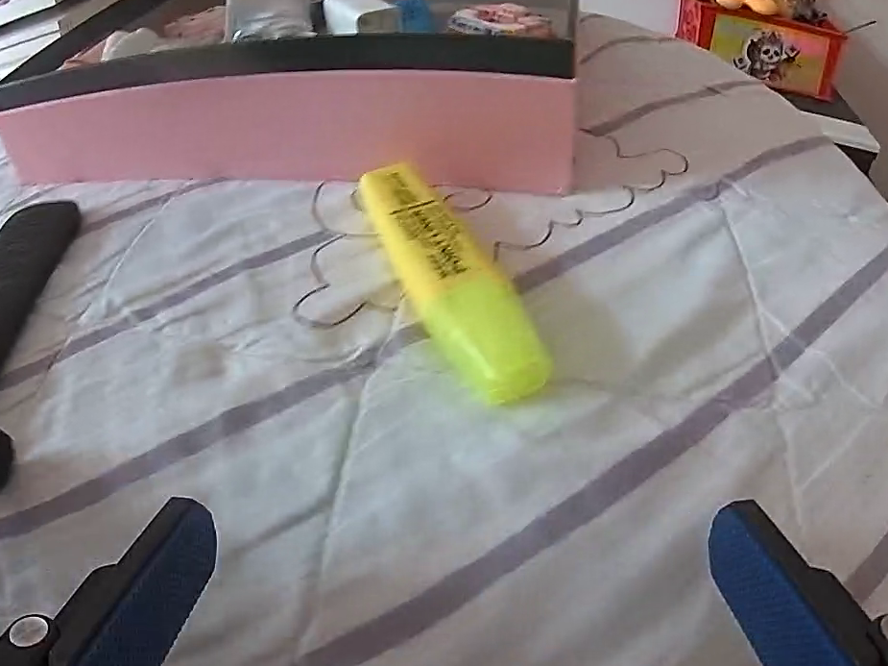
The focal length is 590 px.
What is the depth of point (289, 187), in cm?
21.9
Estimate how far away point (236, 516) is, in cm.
12.8
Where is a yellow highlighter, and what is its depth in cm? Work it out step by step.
Pixel: (461, 298)
Endpoints: (415, 309), (486, 256)
Size in pixels = sqrt((486 - 415)^2 + (309 - 256)^2) = 89 px
Real size: about 2.5 cm
Depth = focal length * real size / size in pixels = 590 * 2.5 / 89 = 16.6 cm
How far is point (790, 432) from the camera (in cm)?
13.5
